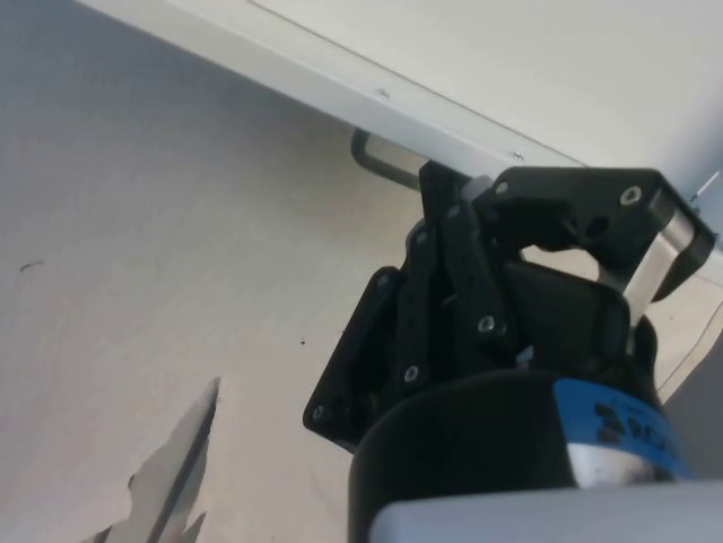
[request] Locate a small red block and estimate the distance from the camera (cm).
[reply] not in the image
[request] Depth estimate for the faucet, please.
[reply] not found
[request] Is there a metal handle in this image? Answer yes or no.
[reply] yes
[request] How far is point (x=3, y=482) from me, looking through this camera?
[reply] 50.4 cm
